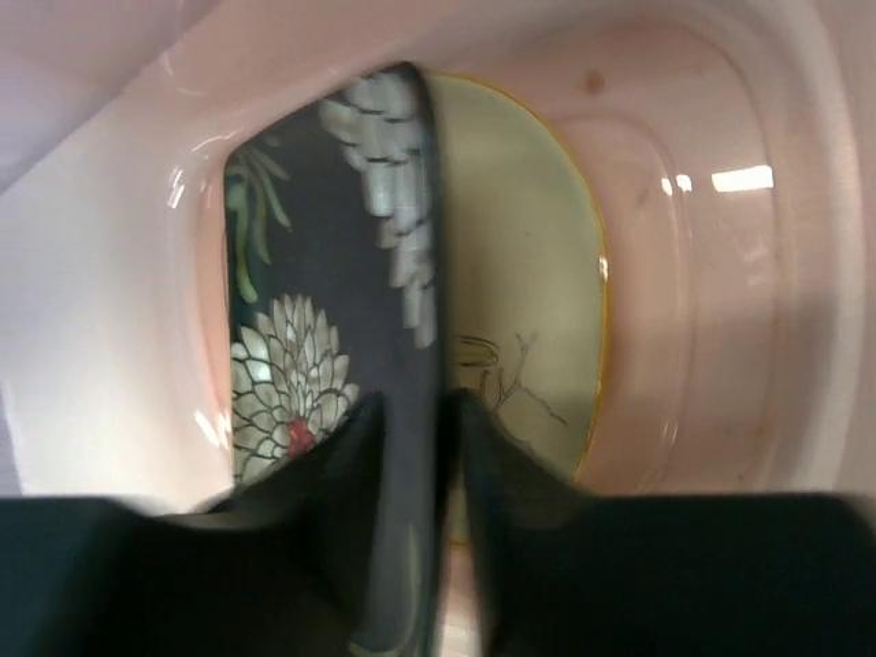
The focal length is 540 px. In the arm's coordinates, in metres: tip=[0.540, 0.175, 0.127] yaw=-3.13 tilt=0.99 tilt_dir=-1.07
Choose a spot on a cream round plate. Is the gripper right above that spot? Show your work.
Cream round plate: pixel (527, 315)
Going straight down, the gripper lands at: (555, 370)
Error right in the image ≈ -0.012 m
Error up in the image ≈ 0.023 m
Image right, in the arm's axes = (cos(yaw), sin(yaw)) = (cos(-3.13), sin(-3.13)) = (-1.000, -0.012)
Image up, in the arm's axes = (-sin(yaw), cos(yaw)) = (0.012, -1.000)
Move = error right * image right + error up * image up = -0.012 * (-1.000, -0.012) + 0.023 * (0.012, -1.000) = (0.012, -0.023) m
Target = tip + move = (0.540, 0.175) + (0.012, -0.023) = (0.552, 0.152) m
Length of the move = sqrt(0.012^2 + (-0.023)^2) = 0.026 m
Lined up (within 0.02 m)? 0.026 >= 0.02, so no
